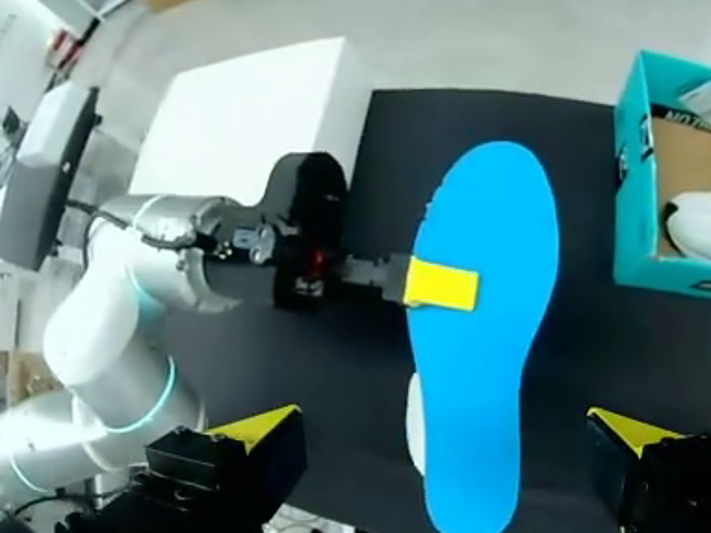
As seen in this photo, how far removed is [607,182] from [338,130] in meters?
0.400

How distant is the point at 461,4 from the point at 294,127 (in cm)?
158.6

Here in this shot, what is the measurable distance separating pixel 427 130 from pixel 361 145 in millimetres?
111

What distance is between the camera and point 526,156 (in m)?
0.227

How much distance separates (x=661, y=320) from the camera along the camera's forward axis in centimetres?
40.9

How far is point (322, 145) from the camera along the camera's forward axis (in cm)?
50.2

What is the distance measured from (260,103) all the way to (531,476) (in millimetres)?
648

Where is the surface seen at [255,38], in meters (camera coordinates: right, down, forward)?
(-0.650, -1.301, 1.970)

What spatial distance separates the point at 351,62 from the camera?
0.539m

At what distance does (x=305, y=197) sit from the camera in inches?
10.06

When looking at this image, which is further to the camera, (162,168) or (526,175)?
(162,168)

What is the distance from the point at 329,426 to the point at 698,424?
1.774 ft

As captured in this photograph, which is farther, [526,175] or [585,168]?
[585,168]

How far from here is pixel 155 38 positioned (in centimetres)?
249.5

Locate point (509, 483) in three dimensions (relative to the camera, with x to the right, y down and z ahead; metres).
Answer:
(0.087, 0.133, 0.198)

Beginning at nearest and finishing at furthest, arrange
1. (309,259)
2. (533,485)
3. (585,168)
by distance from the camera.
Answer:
(309,259) < (533,485) < (585,168)

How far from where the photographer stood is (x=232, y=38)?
205.7 cm

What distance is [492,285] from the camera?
21.6cm

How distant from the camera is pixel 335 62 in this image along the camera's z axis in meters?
0.503

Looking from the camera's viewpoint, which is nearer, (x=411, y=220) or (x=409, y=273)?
(x=409, y=273)

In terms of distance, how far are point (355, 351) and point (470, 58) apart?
1422 mm

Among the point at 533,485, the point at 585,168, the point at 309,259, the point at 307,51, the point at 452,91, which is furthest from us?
the point at 452,91

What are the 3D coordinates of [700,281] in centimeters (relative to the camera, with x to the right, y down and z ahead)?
(39.8, 1.6, 32.8)
